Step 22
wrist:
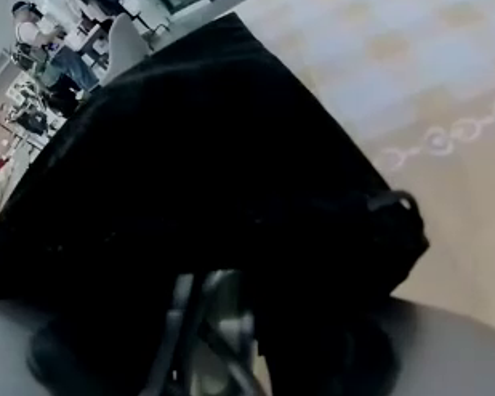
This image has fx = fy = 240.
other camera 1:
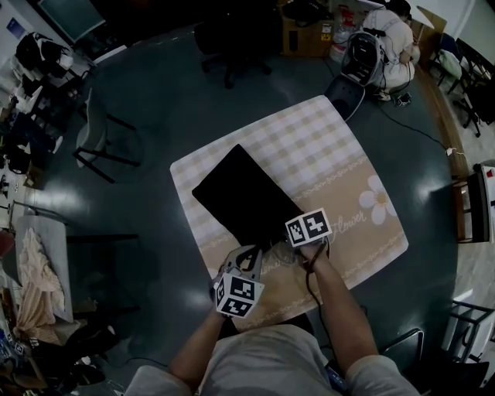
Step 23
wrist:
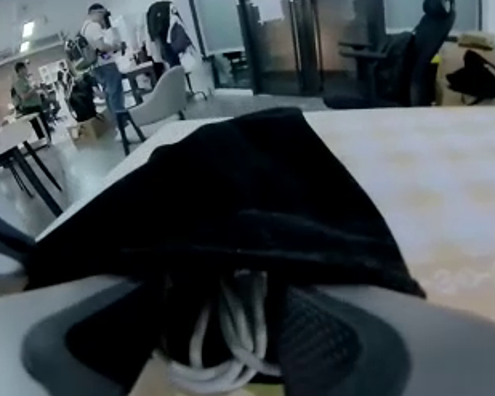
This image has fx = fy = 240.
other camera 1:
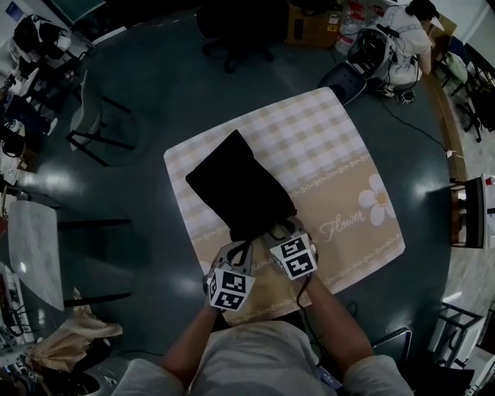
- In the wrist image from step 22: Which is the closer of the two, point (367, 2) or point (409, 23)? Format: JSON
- {"answer": "point (409, 23)"}
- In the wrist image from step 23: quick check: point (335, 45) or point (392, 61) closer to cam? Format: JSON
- {"answer": "point (392, 61)"}
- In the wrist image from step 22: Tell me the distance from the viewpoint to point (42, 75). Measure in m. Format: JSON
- {"answer_m": 2.16}
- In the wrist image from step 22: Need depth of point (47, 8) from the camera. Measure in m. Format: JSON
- {"answer_m": 2.29}
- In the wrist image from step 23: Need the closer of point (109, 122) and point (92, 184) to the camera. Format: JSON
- {"answer": "point (92, 184)"}
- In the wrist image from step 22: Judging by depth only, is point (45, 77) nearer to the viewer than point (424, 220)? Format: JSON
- {"answer": false}
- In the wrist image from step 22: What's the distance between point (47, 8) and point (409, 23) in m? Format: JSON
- {"answer_m": 4.76}
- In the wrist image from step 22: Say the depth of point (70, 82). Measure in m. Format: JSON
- {"answer_m": 2.50}
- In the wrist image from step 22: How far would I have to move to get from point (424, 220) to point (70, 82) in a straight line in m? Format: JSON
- {"answer_m": 3.73}
